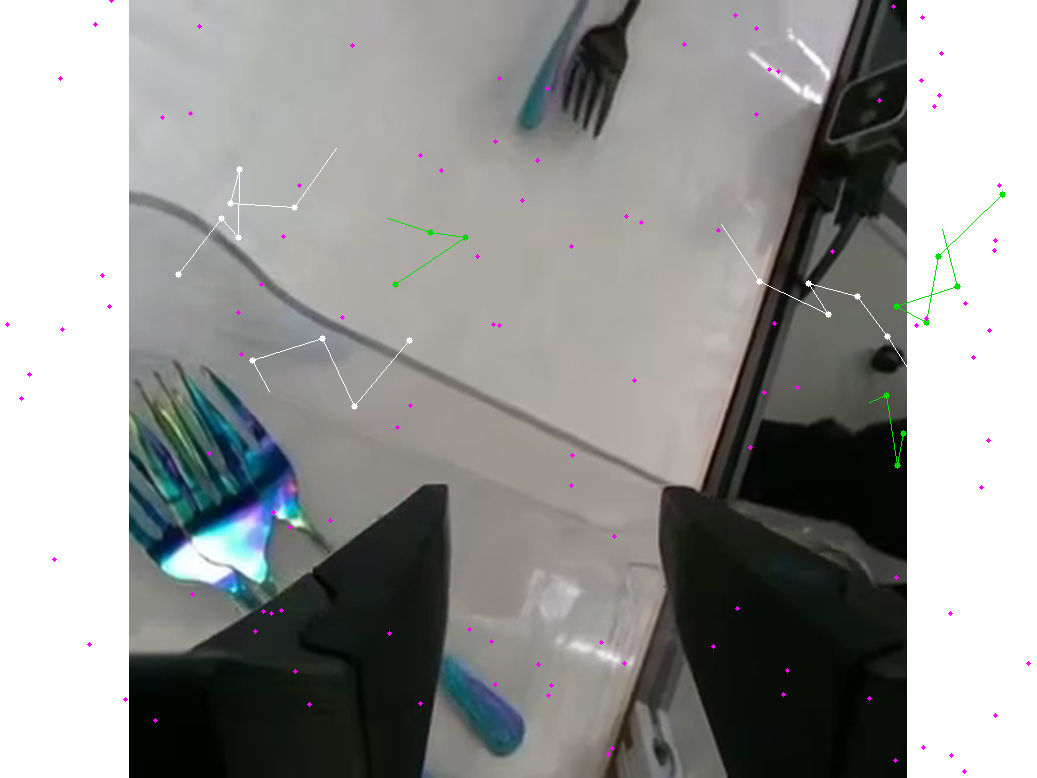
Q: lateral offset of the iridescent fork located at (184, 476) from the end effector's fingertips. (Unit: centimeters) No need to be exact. Left by 12 cm
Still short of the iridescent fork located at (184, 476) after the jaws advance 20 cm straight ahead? No
